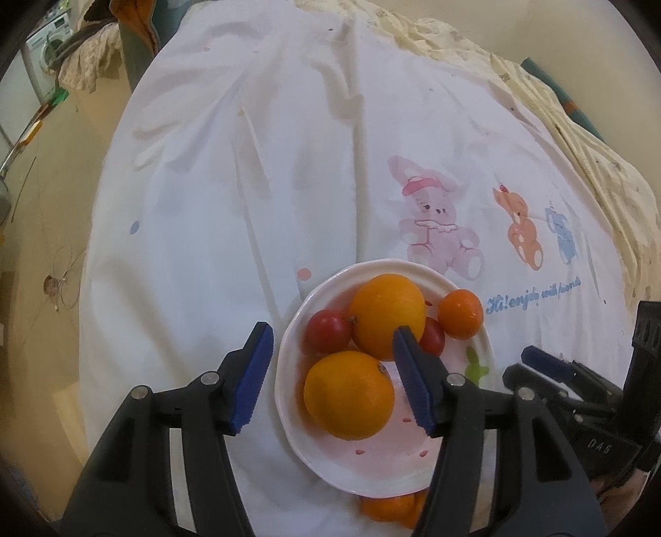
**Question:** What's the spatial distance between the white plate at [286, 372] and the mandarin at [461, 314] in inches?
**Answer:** Roughly 5.6 inches

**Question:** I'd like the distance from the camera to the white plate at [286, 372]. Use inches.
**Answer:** Roughly 6.2 inches

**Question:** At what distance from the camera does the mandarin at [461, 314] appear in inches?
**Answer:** Roughly 7.3 inches

